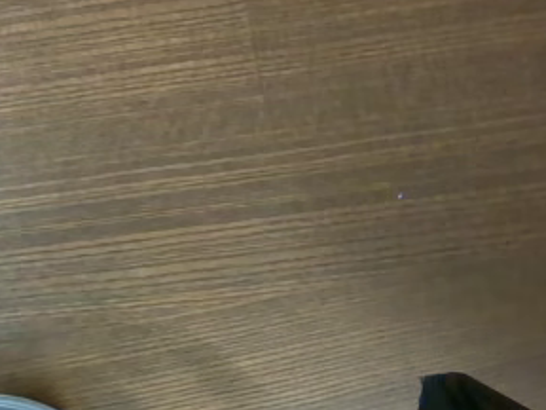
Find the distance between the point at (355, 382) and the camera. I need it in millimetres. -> 290
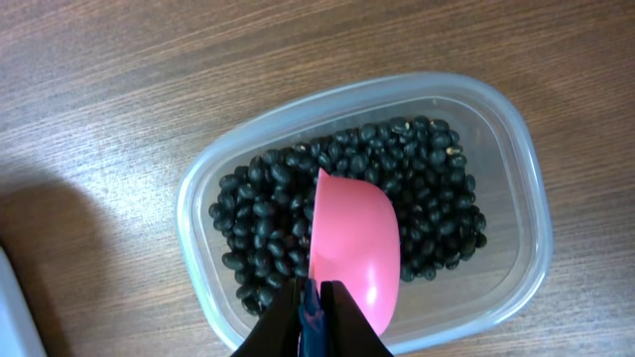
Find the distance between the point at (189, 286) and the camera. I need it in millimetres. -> 231
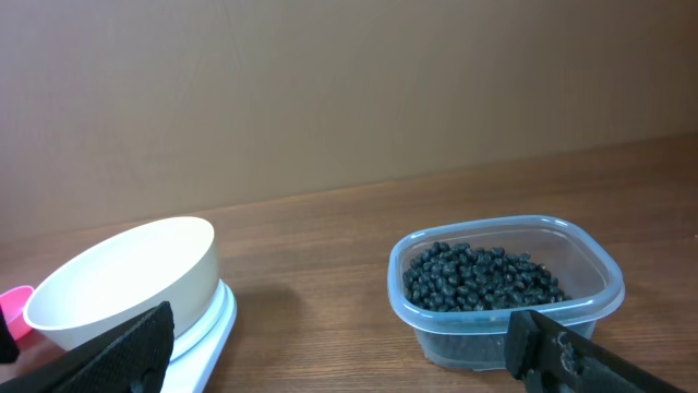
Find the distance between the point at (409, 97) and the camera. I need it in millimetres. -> 567
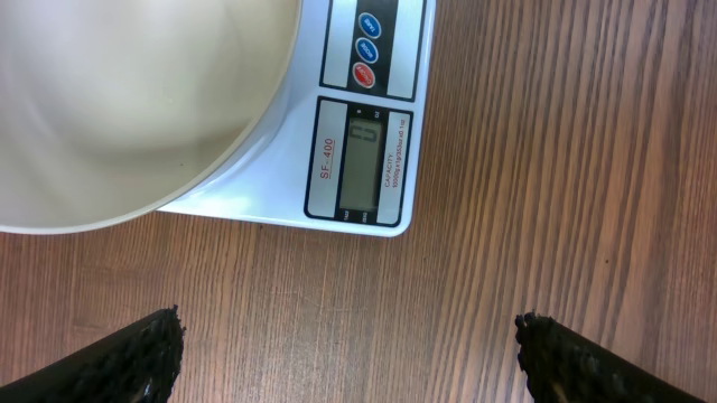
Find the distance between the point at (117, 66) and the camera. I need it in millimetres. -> 180
